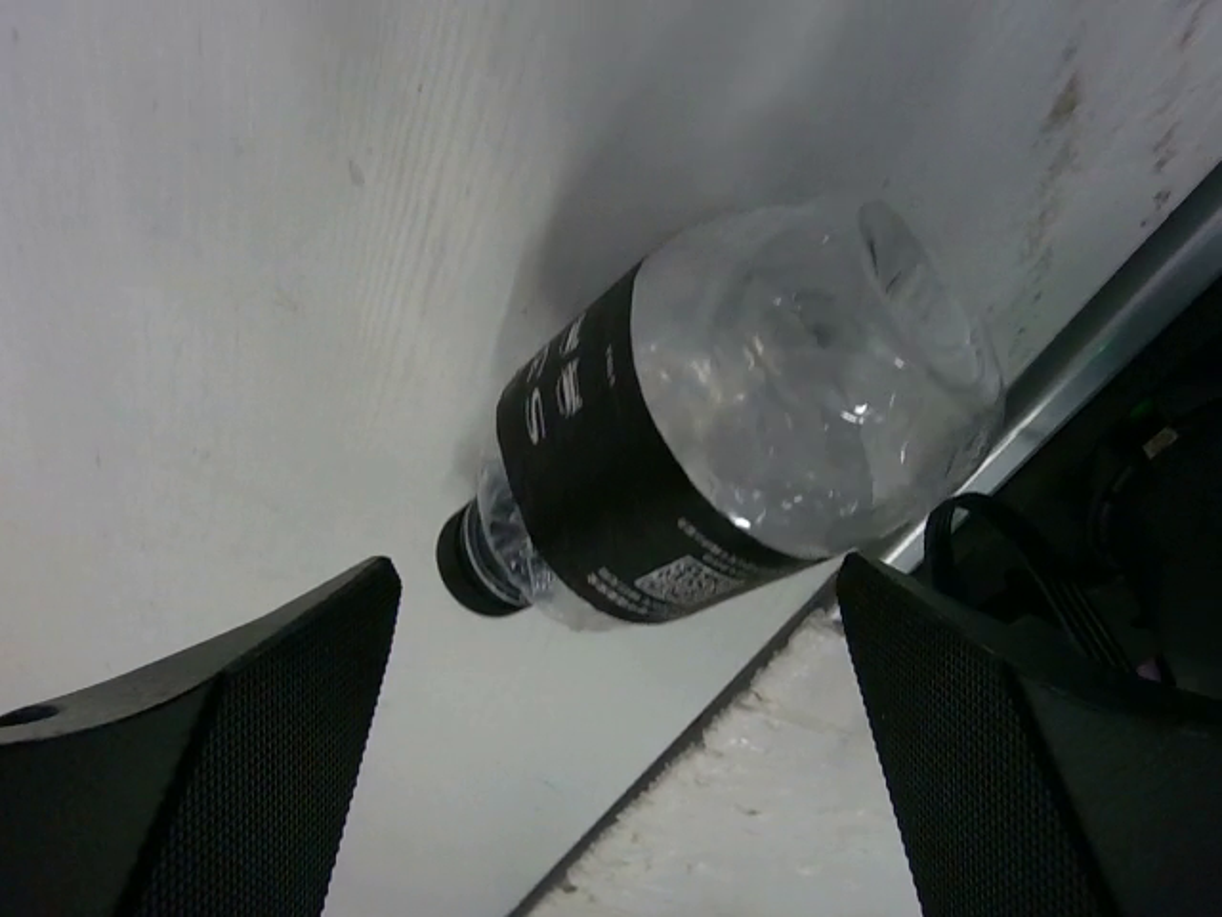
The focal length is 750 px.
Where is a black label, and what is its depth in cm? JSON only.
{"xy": [617, 516], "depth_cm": 12.4}
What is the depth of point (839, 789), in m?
0.290
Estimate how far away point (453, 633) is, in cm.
25.5
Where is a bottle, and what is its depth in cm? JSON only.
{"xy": [778, 392], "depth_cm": 10.9}
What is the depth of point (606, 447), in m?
0.121
